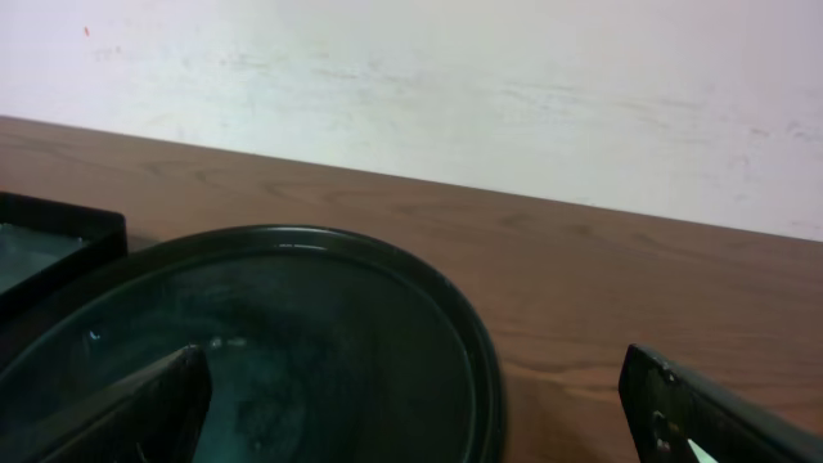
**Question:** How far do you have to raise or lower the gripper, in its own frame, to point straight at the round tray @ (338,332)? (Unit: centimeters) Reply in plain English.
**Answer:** In the end effector's frame, the vertical correction needed to align with the round tray @ (338,332) is 14.4 cm down.

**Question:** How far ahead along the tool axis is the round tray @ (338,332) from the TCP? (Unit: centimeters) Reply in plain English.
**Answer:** Along the gripper's pointing direction, the round tray @ (338,332) lies ahead of the fingertips by 20.0 cm.

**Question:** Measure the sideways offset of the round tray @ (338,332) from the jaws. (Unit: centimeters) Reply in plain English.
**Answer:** For the fingers to line up with the round tray @ (338,332), the hand should shift 5.7 cm left.

